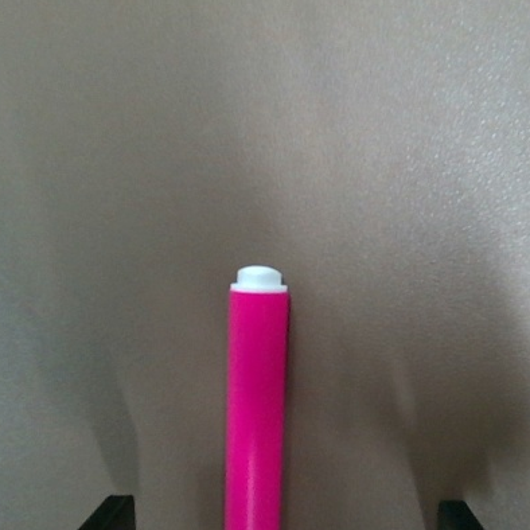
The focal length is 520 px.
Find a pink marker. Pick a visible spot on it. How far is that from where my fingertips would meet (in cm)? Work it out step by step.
Where the fingertips would meet: at (287, 509), depth: about 16.4 cm
Pink marker: at (257, 296), depth: about 12.7 cm
Ahead = object depth - fingertip depth = 12.7 - 16.4 = -3.7 cm
Right of the fingertips: about -0.5 cm
Down from the fingertips: about -6.6 cm
Distance = sqrt(ahead^2 + right^2 + down^2) = sqrt((-3.7)^2 + (-0.5)^2 + (-6.6)^2) = 7.6 cm
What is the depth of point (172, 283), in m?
0.143
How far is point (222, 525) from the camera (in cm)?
14.7
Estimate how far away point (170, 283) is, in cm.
14.4
